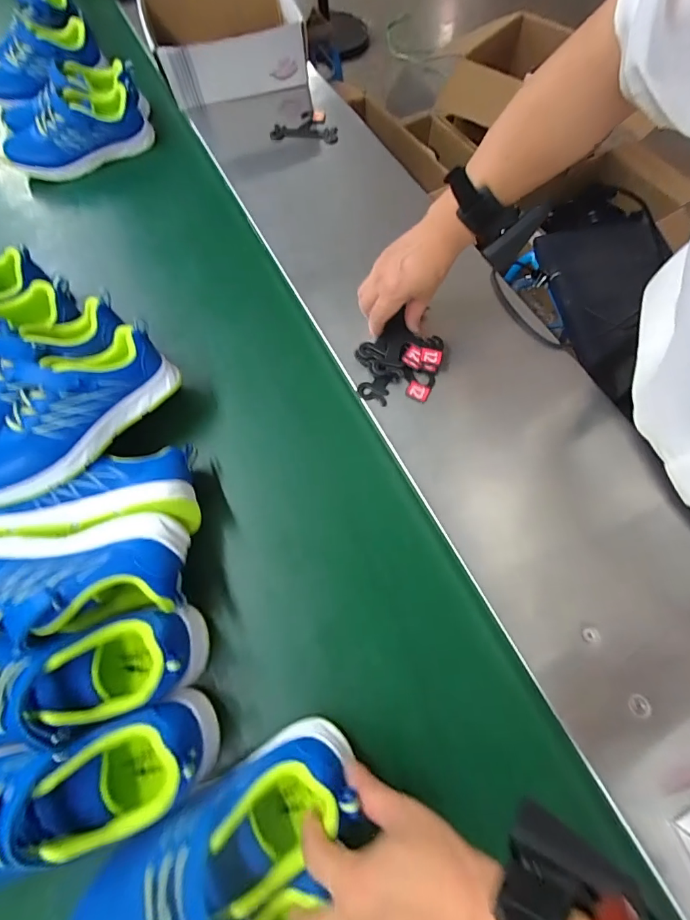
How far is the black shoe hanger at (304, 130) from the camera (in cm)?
70.4
